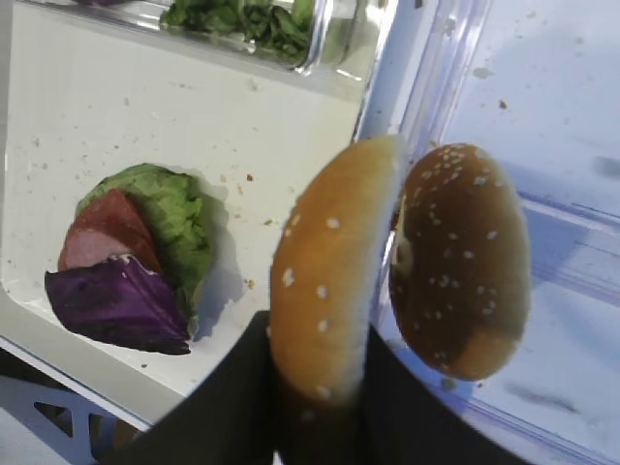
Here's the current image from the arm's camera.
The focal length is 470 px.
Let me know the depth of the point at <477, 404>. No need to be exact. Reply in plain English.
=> I'd estimate 240mm.
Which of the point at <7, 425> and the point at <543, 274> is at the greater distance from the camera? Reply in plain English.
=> That would be the point at <7, 425>.
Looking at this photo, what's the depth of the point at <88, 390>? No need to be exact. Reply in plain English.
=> Maybe 311mm.
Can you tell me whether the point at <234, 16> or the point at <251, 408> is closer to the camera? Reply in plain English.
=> The point at <251, 408>.
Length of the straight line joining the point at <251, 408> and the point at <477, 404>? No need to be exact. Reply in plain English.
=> 192mm
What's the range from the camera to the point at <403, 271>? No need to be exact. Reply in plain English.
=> Roughly 168mm.
